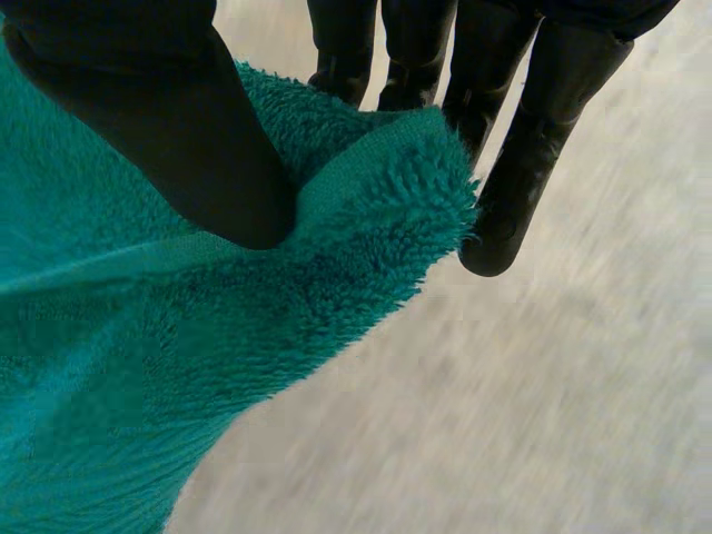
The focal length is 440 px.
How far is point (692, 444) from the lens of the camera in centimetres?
49.5

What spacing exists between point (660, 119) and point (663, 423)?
1.344 ft

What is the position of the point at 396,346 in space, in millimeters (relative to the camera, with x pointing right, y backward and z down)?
(58, -574, 109)

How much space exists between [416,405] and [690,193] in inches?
18.04

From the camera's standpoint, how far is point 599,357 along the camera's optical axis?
535mm

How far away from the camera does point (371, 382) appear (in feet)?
1.858

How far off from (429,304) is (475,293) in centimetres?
6.2

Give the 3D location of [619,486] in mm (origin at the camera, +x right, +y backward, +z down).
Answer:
(304, -493, 254)

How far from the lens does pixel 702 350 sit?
20.49 inches

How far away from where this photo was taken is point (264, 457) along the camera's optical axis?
1.832 ft

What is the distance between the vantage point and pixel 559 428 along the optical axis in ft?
1.703

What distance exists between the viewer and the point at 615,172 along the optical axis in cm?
59.9

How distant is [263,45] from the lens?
765 millimetres

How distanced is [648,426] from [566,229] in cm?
25.5
